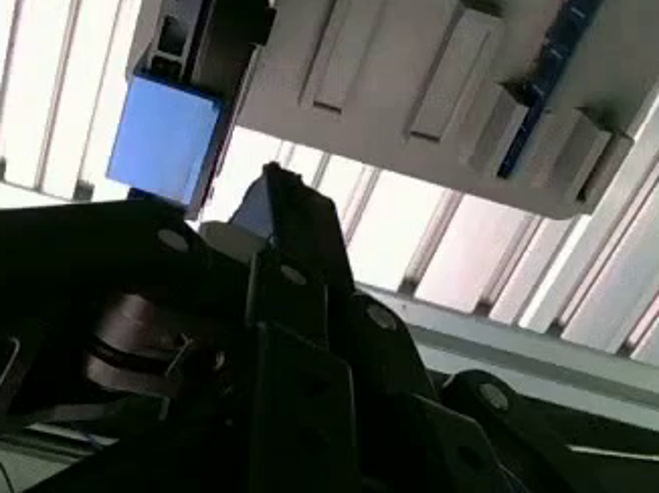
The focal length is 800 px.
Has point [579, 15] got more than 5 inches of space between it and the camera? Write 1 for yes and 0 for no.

1

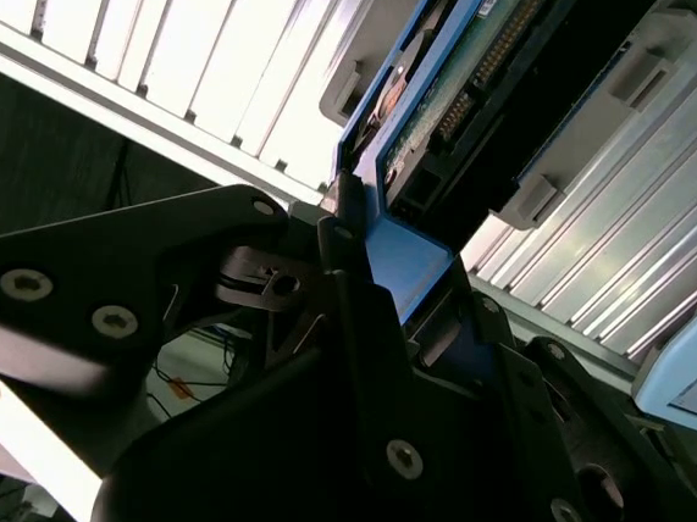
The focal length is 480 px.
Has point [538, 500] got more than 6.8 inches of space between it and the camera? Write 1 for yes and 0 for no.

0

